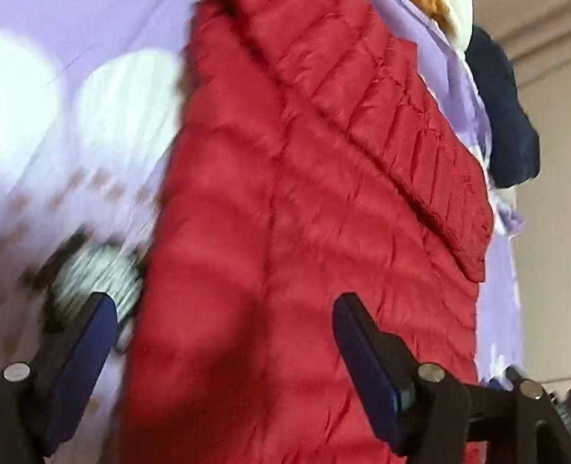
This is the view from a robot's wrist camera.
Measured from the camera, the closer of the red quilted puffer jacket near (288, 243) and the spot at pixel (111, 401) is the spot at pixel (111, 401).
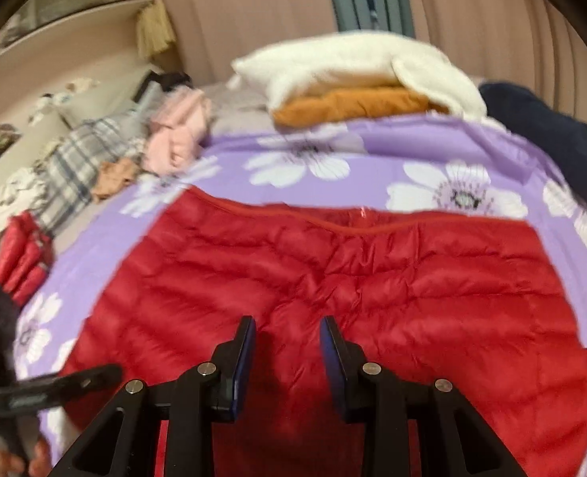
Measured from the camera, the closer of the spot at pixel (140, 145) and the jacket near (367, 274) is the jacket near (367, 274).
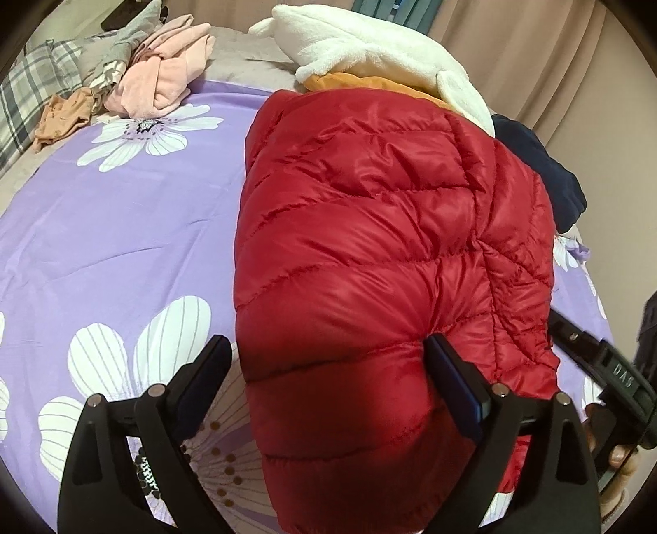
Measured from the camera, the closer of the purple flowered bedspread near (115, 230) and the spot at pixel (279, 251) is the spot at pixel (279, 251).
